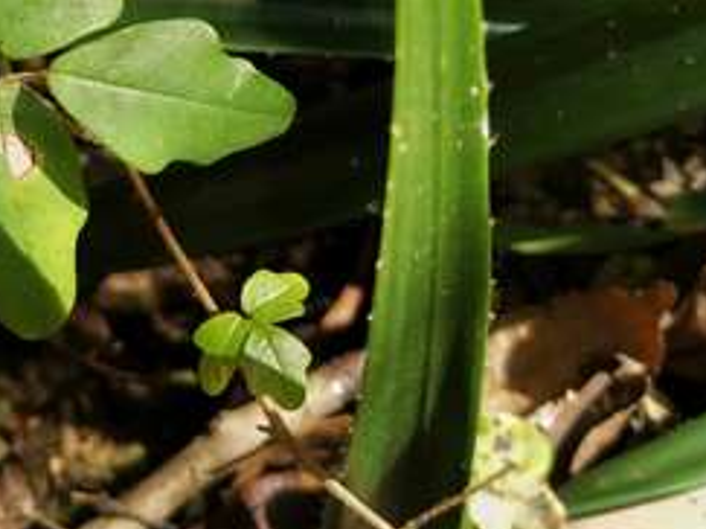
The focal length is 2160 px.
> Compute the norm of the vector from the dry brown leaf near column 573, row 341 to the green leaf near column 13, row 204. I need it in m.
0.135 m.
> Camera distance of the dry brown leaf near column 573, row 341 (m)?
0.403 m.
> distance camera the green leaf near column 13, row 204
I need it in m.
0.317 m.
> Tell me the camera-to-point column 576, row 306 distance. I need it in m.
0.406 m.
